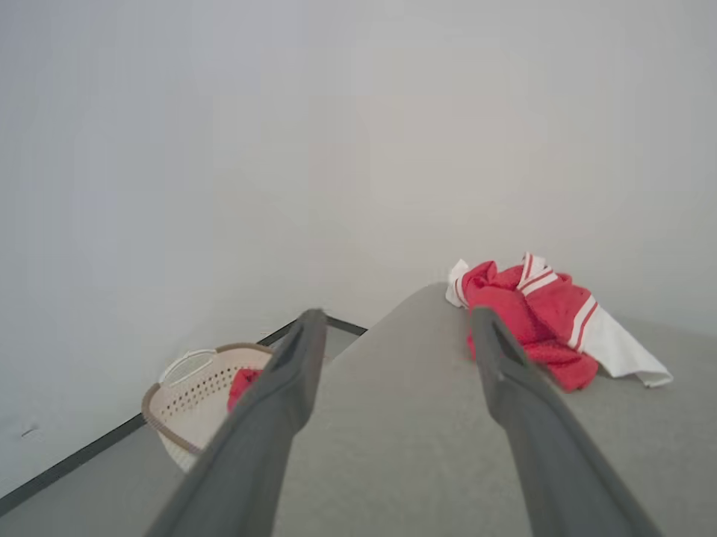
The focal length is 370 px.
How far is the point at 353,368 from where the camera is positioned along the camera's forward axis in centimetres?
41.9

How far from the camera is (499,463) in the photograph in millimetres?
284

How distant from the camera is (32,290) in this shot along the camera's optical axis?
66.7 centimetres

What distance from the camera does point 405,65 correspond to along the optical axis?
0.744 m

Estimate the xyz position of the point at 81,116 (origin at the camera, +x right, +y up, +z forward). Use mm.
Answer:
(-460, 254, 645)

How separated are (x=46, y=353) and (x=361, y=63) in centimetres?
83.0

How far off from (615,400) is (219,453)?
37.8cm

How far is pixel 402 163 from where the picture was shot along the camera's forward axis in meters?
0.832

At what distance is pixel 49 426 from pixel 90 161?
503 mm

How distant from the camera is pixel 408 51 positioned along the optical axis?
28.74 inches

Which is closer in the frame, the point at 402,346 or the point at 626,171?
the point at 402,346

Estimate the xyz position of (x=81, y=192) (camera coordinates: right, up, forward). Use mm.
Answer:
(-478, 133, 679)

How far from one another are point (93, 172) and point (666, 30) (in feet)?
3.157

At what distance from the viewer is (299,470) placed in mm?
310

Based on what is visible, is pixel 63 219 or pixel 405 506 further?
pixel 63 219

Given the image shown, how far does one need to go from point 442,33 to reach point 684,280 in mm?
643

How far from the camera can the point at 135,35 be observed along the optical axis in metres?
0.662

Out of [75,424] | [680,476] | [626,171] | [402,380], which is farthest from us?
[75,424]

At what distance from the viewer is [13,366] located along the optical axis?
0.676 m

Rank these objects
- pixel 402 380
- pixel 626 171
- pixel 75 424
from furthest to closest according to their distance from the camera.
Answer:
pixel 75 424, pixel 626 171, pixel 402 380

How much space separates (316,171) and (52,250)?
56.4 centimetres

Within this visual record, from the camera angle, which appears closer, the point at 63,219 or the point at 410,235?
the point at 63,219

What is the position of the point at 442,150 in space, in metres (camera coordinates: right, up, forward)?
(0.178, 0.254, 0.767)
